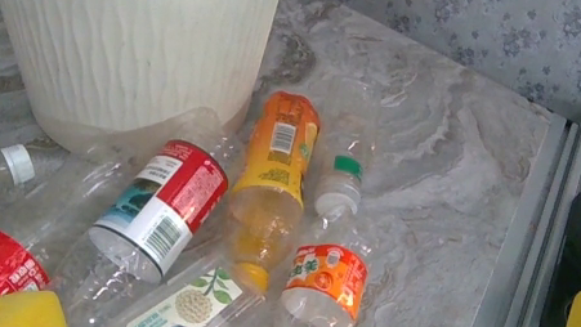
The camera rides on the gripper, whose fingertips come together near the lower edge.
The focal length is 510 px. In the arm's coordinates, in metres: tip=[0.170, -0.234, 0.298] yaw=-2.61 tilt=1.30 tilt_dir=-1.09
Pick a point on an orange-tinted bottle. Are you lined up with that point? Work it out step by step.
Orange-tinted bottle: at (276, 158)
Where the gripper would land if it went straight down: below the image
Error right in the image ≈ 0.011 m
Error up in the image ≈ 0.260 m
Image right, in the arm's axes = (cos(yaw), sin(yaw)) = (cos(-2.61), sin(-2.61)) = (-0.862, -0.507)
Image up, in the arm's axes = (-sin(yaw), cos(yaw)) = (0.507, -0.862)
Move = error right · image right + error up · image up = 0.011 · (-0.862, -0.507) + 0.260 · (0.507, -0.862) = (0.122, -0.230) m
Goal = tip + move = (0.170, -0.234) + (0.122, -0.230) = (0.292, -0.464) m
Length of the move = √(0.122² + (-0.230)²) = 0.260 m
Lined up (within 0.02 m)? 0.260 ≥ 0.02, so no
